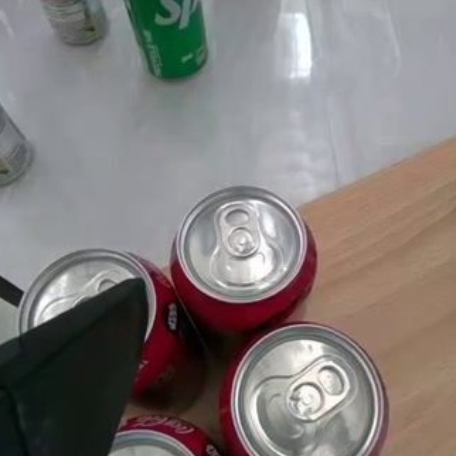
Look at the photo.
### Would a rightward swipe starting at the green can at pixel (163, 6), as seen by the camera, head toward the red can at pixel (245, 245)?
yes

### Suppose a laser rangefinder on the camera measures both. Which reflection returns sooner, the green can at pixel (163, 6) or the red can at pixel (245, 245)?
the red can

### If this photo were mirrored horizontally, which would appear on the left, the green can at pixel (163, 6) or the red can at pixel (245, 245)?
the red can

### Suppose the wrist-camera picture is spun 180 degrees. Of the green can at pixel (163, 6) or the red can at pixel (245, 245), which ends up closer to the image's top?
the red can

